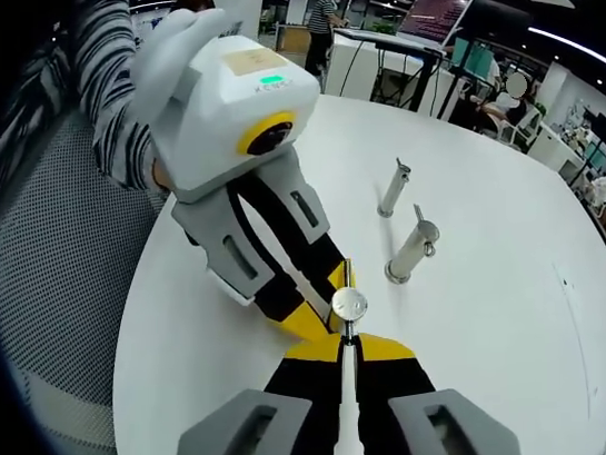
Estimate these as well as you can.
If I'm looking through this camera, how far away is the spot at (226, 150)?
Answer:
8.4 cm
What distance separates the spot at (406, 170) from the camera?
Answer:
20.5 cm
Along the viewing direction, how far away is the spot at (219, 249)?
Answer:
11.9 cm
does the spot at (468, 271) sit closer to the lens than the spot at (179, 313) does
Answer yes or no.
Answer:
no
So how far away from us is the spot at (527, 306) in this picture?
Answer:
17.5 cm
